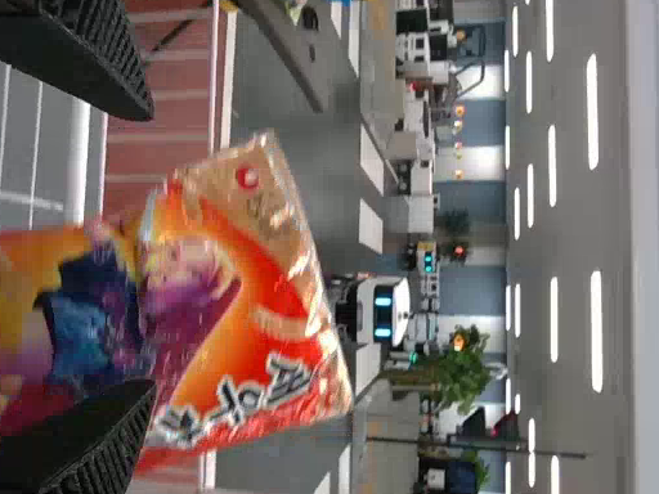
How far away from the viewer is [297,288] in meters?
0.267

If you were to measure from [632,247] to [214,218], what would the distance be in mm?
215

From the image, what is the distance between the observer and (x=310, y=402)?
260mm

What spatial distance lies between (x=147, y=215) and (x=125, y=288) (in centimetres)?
3.6

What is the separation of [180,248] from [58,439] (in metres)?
0.133

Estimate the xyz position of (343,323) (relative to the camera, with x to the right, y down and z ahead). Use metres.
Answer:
(0.124, 0.685, 4.526)

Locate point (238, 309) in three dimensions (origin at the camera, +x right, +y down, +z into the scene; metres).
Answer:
(-0.044, 0.031, 0.253)

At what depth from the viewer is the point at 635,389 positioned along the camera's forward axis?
0.245m

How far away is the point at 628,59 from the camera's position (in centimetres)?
26.3

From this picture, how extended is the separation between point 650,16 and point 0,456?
0.333m

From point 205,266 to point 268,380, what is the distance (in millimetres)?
65

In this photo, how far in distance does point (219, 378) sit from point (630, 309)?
21.0 cm

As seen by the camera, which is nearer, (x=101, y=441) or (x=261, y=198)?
(x=101, y=441)

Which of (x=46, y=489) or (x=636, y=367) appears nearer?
(x=46, y=489)

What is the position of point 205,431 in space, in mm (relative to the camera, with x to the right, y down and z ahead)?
(-59, 89, 246)

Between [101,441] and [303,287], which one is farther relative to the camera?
[303,287]

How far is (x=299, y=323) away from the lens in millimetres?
264

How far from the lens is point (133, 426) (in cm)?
14.2

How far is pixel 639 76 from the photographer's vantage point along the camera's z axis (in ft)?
0.856

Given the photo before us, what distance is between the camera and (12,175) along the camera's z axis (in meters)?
0.296

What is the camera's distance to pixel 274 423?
0.255 metres
